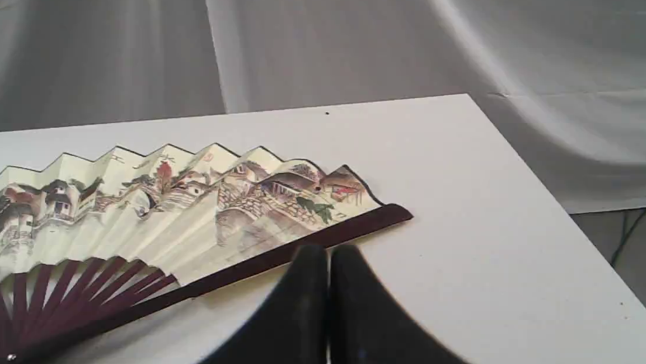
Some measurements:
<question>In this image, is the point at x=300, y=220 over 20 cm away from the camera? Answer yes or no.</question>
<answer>Yes.</answer>
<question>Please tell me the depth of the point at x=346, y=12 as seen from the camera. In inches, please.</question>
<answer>53 in.</answer>
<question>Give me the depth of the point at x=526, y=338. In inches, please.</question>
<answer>14 in.</answer>
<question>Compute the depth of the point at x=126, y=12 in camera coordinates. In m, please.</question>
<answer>1.25 m.</answer>
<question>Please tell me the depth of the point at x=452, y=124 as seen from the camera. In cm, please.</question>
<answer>63 cm.</answer>
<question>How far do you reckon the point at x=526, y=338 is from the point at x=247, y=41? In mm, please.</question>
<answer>1110 mm.</answer>
